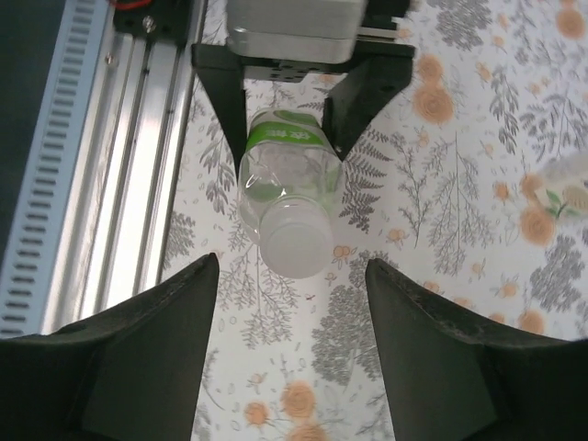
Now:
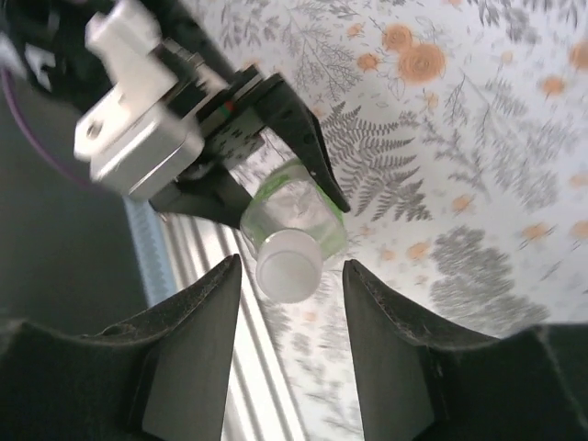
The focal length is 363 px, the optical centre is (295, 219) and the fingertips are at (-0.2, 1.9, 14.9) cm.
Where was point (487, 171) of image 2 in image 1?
[426, 223]
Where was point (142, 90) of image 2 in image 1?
out of view
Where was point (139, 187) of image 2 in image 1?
[266, 38]
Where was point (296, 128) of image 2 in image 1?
[375, 102]
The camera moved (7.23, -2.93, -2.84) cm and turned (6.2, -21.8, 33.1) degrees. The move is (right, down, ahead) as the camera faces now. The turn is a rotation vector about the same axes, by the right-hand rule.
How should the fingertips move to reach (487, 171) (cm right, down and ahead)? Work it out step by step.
Same point in image 1: (426, 223)
Lens distortion: small
Without the rotation = (426, 223) rotated by (-6.2, 21.8, -33.1) degrees = (594, 131)
Disparity in x = 594 - 487 = 107 px
Pixels from centre = 594 - 295 = 299 px
Depth = (focal length * move right - pixels from centre * move ahead) / disparity = (363 * 7.23 - 299 * (-2.84)) / 107 = (2624.49 - (-849.16)) / 107 = 3473.65 / 107 = 32.5 cm
Right of the camera ~ 17.4 cm
Down from the camera ~ -4.3 cm
Offset = (right, down, depth) - fingertips = (17.4, -4.3, 32.5) - (-0.2, 1.9, 14.9) = (17.6, -6.2, 17.6) cm
Between the fingers? no
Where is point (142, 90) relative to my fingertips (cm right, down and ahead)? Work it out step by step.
Same point in image 1: out of view, so can't triangulate
Estimated depth ~ 13.1 cm
Right of the camera = (x - centre x) * depth / focal length = (142 - 295) * 13.1 / 363 = -5.5 cm
Down from the camera = (y - centre y) * depth / focal length = (90 - 219) * 13.1 / 363 = -4.7 cm
Offset = (right, down, depth) - fingertips = (-5.5, -4.7, 13.1) - (-0.2, 1.9, 14.9) = (-5.3, -6.6, -1.8) cm
Between the fingers? no
